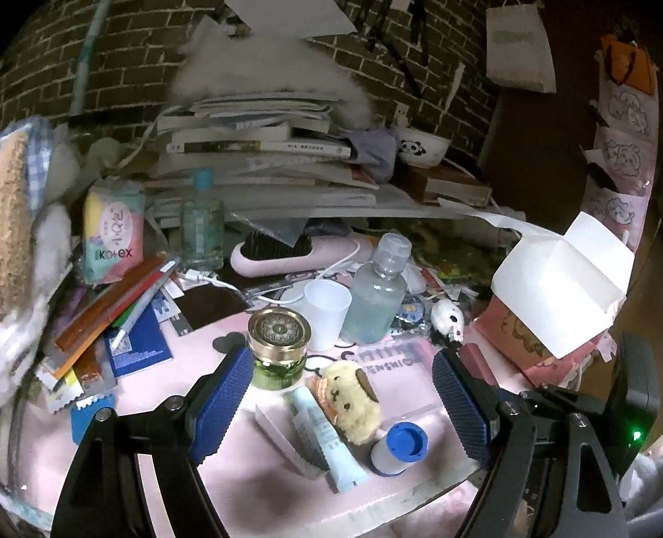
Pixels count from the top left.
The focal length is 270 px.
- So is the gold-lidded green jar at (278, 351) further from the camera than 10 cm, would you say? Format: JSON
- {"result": true}
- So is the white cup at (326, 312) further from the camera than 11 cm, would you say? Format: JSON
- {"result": true}
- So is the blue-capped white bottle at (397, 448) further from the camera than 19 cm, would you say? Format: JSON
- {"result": false}
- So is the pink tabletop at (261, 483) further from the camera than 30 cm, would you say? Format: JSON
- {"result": false}
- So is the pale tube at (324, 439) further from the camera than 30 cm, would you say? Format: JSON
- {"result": false}
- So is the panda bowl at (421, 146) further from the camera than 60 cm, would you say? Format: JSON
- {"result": false}
